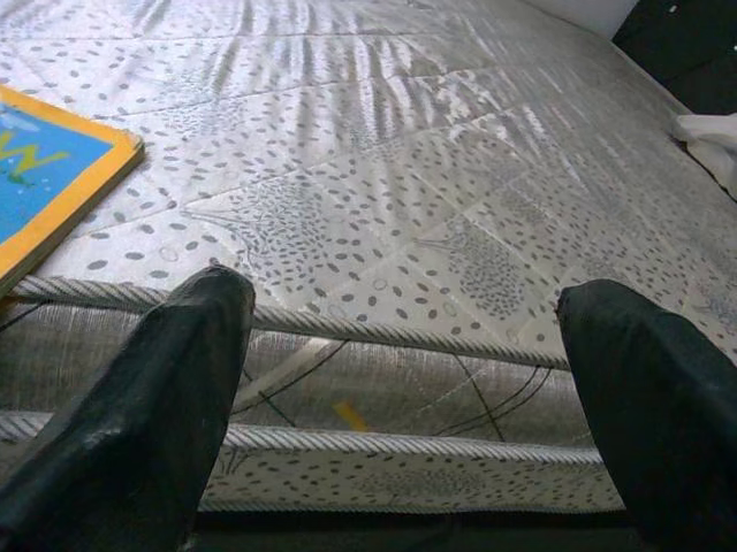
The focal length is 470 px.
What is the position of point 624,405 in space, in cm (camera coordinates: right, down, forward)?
(4.3, 2.3, 7.9)

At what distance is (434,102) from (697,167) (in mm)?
620

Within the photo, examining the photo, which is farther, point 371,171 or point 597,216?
point 597,216

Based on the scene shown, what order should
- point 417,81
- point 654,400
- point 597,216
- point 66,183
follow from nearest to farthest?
point 654,400 → point 66,183 → point 597,216 → point 417,81

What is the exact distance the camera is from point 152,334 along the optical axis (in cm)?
6.7

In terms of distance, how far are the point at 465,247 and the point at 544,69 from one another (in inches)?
27.85

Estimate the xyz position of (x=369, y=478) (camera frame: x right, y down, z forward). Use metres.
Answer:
(-0.001, 0.148, 0.334)

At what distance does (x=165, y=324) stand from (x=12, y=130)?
26.8 centimetres

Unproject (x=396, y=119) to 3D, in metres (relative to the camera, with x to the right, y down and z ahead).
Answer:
(0.026, -0.158, 0.480)

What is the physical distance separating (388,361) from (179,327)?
0.692ft

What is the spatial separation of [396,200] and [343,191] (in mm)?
46

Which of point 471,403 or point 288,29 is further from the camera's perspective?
point 288,29

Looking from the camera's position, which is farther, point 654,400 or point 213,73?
point 213,73

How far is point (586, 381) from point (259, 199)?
25.9 centimetres

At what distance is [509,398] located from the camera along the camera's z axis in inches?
11.91

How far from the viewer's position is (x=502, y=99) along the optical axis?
0.660 metres

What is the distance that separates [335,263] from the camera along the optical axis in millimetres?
297

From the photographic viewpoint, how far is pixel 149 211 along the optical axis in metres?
0.269

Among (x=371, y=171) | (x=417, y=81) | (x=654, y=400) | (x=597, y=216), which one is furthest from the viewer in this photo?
(x=417, y=81)

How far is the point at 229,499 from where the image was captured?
336 millimetres

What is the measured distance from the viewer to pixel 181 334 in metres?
0.068

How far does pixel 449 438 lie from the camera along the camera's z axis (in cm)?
31.2

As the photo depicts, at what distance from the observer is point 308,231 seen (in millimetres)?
308
